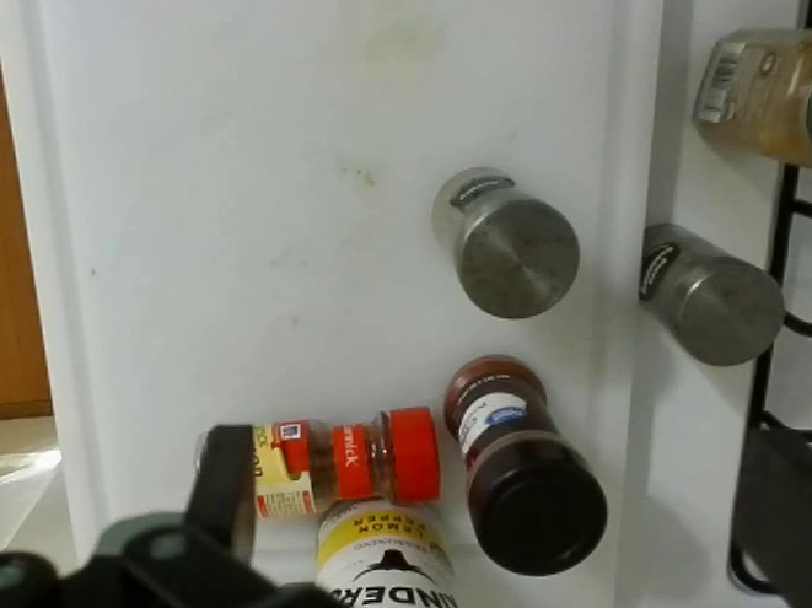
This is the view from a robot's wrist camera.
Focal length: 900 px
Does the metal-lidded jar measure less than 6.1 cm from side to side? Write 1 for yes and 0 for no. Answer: 1
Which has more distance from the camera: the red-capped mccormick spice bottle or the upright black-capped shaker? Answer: The red-capped mccormick spice bottle
